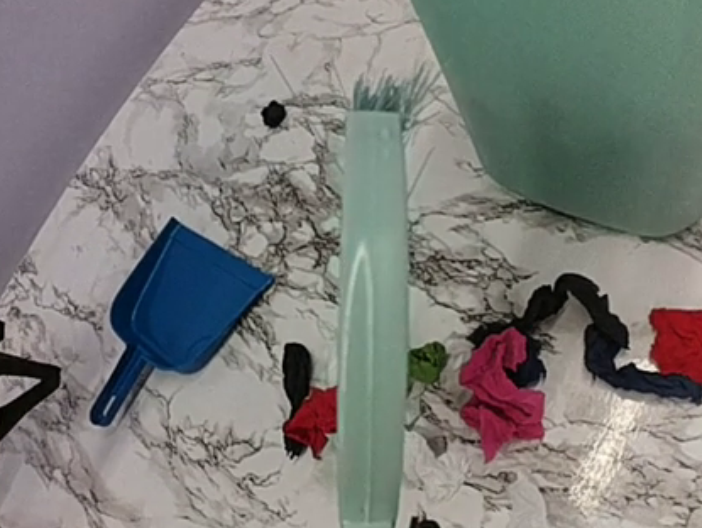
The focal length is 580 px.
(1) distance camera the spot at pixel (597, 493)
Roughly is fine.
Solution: About 31 cm
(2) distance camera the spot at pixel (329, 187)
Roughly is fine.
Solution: About 48 cm
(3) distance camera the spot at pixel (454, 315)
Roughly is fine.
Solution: About 40 cm
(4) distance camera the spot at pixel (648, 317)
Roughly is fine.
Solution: About 35 cm
